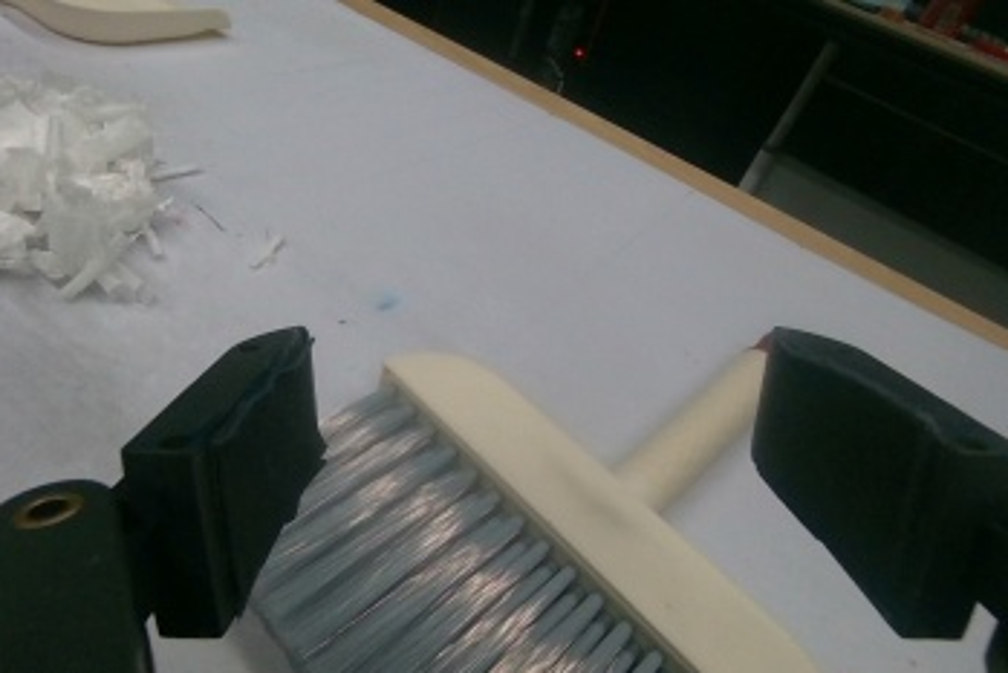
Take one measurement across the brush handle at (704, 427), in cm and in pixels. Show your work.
Real span ~ 2.2 cm
Endpoints: (684, 405), (724, 447)
Span in the image = sqrt((724 - 684)**2 + (447 - 405)**2) = 58 px
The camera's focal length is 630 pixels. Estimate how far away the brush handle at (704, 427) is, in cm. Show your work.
Depth = focal length * real span / span in the image = 630 * 2.2 / 58 = 23.9 cm
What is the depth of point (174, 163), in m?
0.289
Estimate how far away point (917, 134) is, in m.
1.377
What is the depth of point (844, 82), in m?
1.422
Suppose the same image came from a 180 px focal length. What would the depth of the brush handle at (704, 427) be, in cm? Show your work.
Depth = focal length * real span / span in the image = 180 * 2.2 / 58 = 6.8 cm
